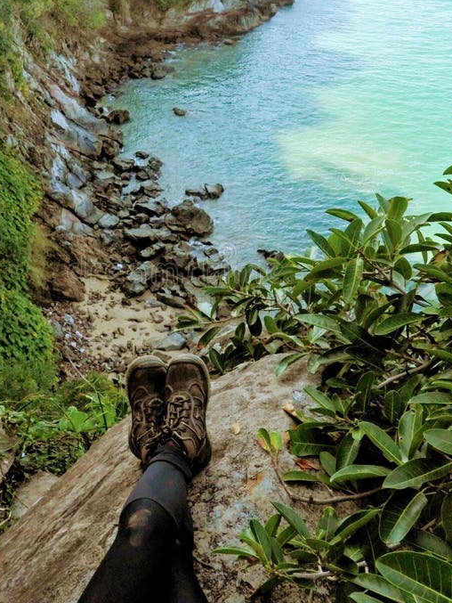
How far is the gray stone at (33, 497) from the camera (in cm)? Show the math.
Opposite edges: (13, 518), (56, 475)
True size ≈ 30.2 cm
Apparent size = √((56 − 13)² + (518 − 475)²) = 61 px
Focal length ≈ 510 px
Distance from the camera = focal length × true size / apparent size = 510 × 30.2 / 61 = 252.5 cm
